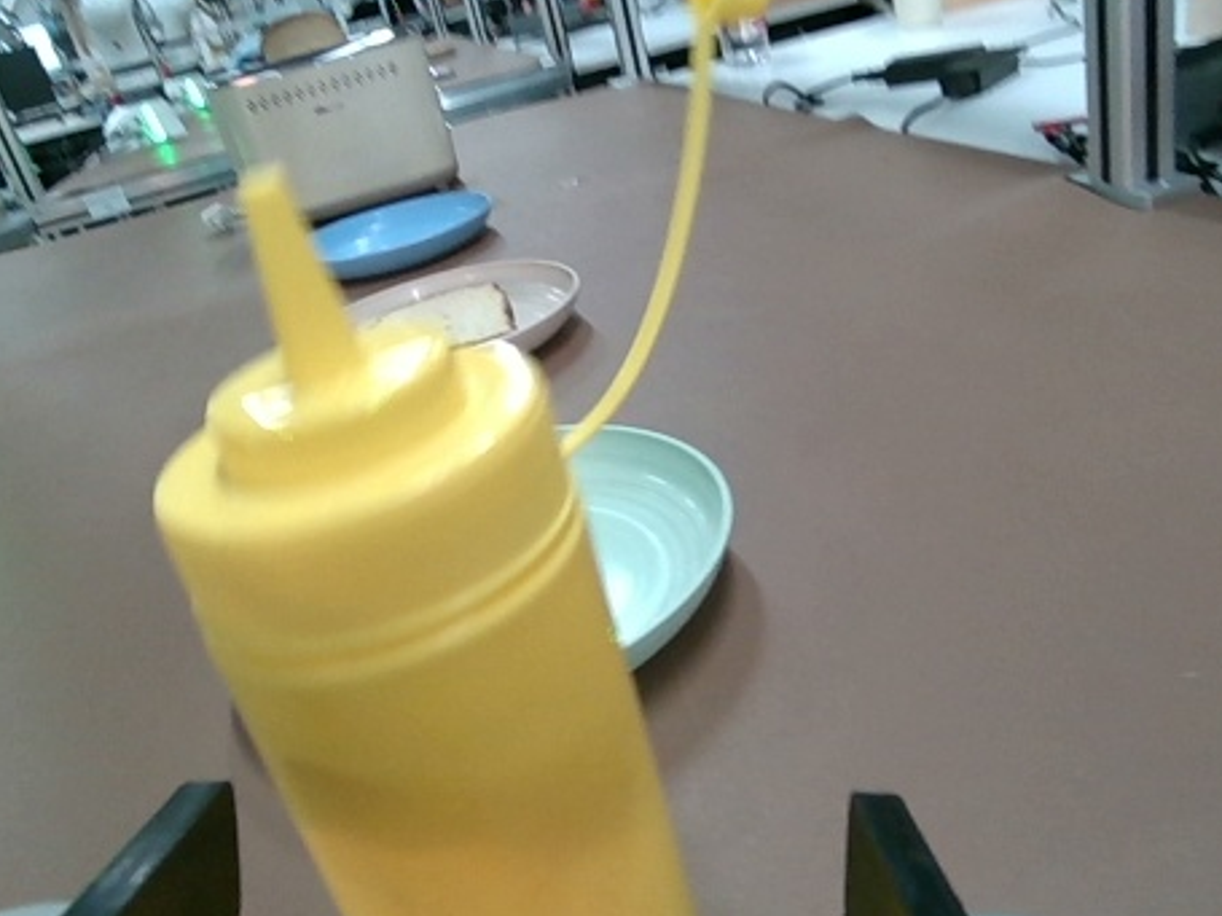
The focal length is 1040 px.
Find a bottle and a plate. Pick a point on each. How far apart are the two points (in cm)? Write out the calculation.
Bottle: at (374, 519), depth ≈ 13.4 cm
Plate: at (659, 506), depth ≈ 42.4 cm
Difference across the image ≈ 5.0 cm
Depth difference = 42.4 − 13.4 = 29.0 cm
Straight-line distance = √(difference across the image² + depth difference²) = √(5.0² + 29.0²) = 29.4 cm
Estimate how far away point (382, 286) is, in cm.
90.1
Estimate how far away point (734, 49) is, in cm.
172.2
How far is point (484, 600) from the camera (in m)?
0.142
